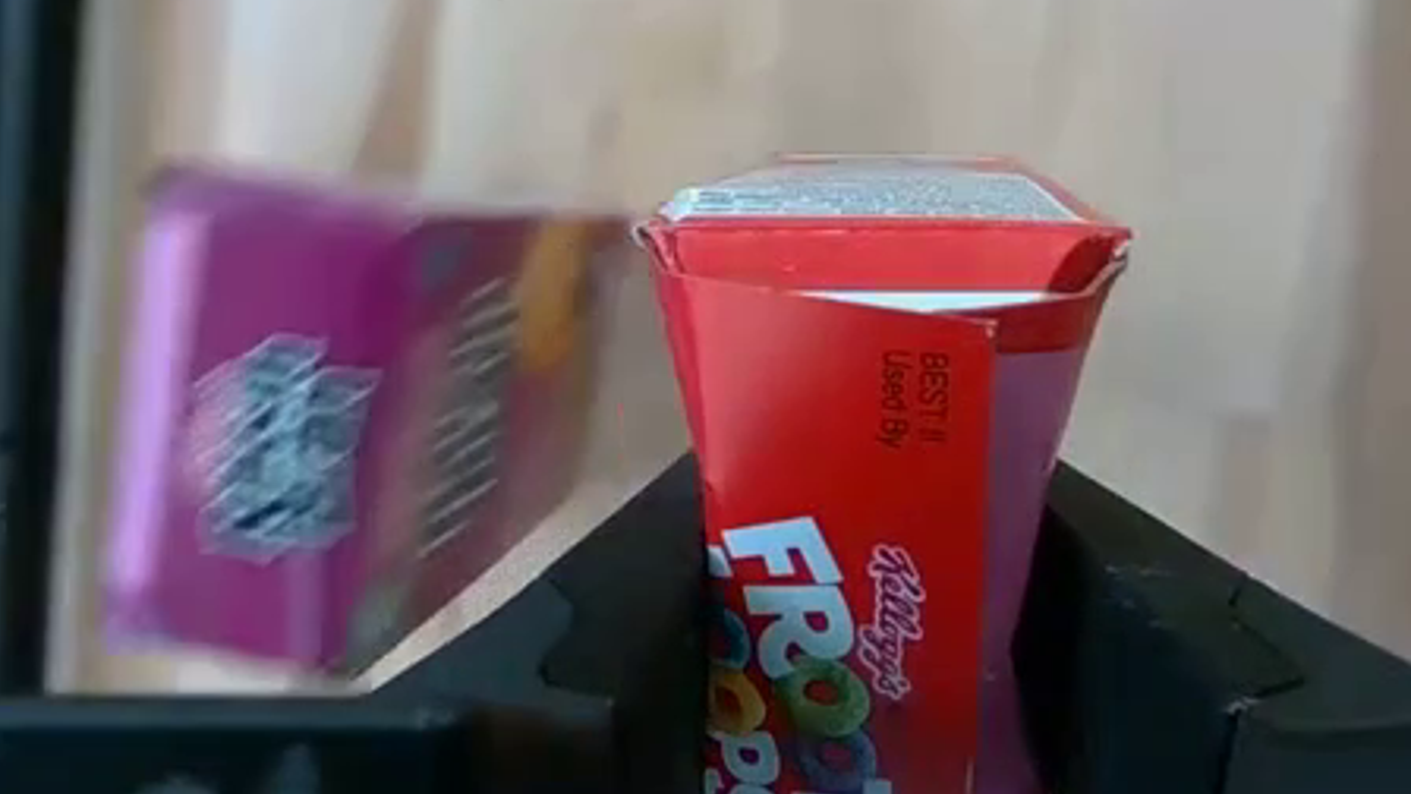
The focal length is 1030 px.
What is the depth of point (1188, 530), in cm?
25.9
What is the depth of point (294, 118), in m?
0.268
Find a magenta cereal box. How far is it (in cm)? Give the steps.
Position in the image: (366, 329)
Edges: (334, 668), (387, 198)
Size in pixels = sqrt((387 - 334)**2 + (668 - 198)**2) = 473 px
True size ~ 7.0 cm
Distance = focal length * true size / size in pixels = 1030 * 7.0 / 473 = 15.2 cm
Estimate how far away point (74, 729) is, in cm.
3.4
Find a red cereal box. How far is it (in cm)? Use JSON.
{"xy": [883, 285], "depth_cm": 7.8}
